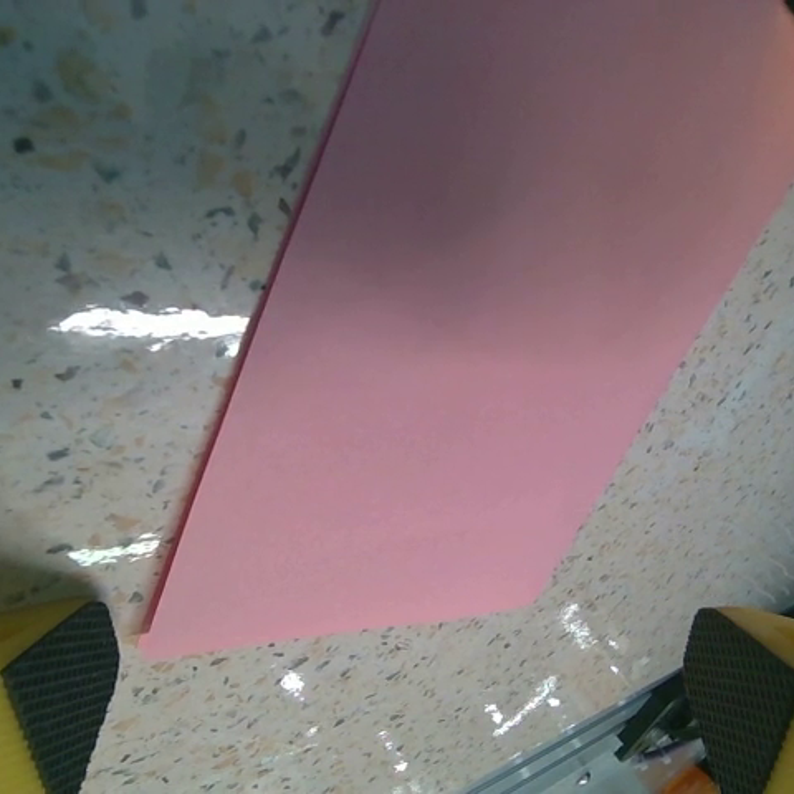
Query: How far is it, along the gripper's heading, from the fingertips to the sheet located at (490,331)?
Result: About 29 millimeters along the axis.
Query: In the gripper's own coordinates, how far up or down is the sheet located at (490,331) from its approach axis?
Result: Move 35 millimeters up.
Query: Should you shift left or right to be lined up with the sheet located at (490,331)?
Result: Right, as far as I can tell.
